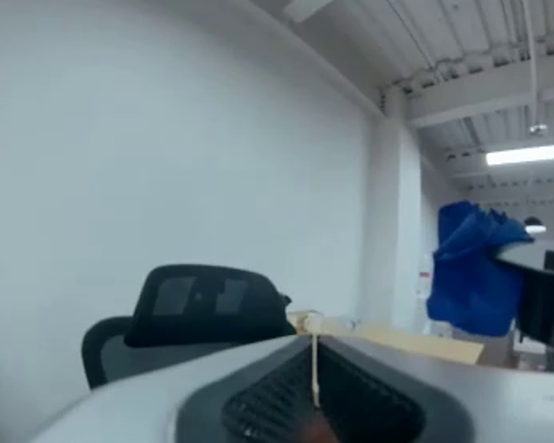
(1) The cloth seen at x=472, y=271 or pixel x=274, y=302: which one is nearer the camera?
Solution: the cloth seen at x=472, y=271
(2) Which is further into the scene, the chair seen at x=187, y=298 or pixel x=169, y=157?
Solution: pixel x=169, y=157
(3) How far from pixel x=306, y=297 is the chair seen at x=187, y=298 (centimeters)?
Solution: 107.4 cm
